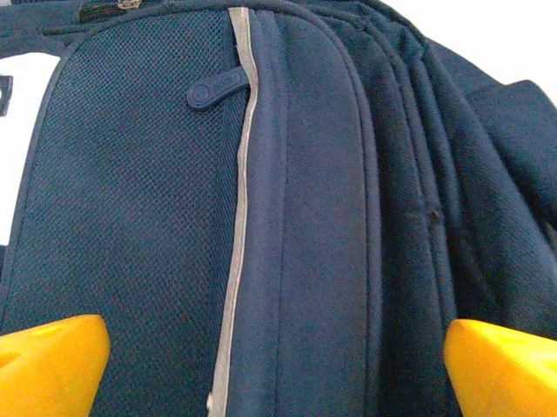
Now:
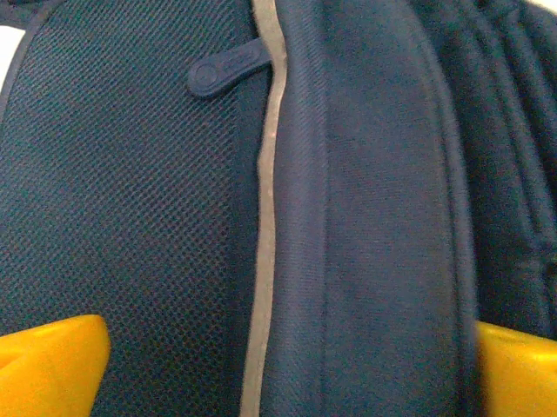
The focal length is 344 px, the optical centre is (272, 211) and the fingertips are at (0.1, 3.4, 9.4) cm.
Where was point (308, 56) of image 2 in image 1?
[273, 81]
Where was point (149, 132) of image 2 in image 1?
[156, 135]
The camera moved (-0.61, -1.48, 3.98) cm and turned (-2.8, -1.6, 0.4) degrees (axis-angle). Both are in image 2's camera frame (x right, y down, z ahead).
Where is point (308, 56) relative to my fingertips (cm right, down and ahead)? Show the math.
In image 1: (273, 81)
Lens distortion: small
Corrected for the turn = (273, 81) rotated by (2.8, 1.6, -0.4) degrees = (282, 61)
Parallax in x = 282 − 308 = -26 px
Pixels from centre = 282 − 272 = 10 px
Depth = (focal length × move right − pixels from centre × move ahead) / parallax = (344 × (-0.61) − 10 × 3.98) / (-26) = (-209.84 − 39.8) / (-26) = -249.64 / (-26) = 9.6 cm
Right of the camera = (x − centre x) × depth / focal length = (308 − 272) × 9.6 / 344 = 1.0 cm
Down from the camera = (y − centre y) × depth / focal length = (56 − 211) × 9.6 / 344 = -4.3 cm
Offset = (right, down, depth) − fingertips = (1.0, -4.3, 9.6) − (0.1, 3.4, 9.4) = (0.9, -7.7, 0.2) cm
If I closed now, would that point be between the fingertips? no
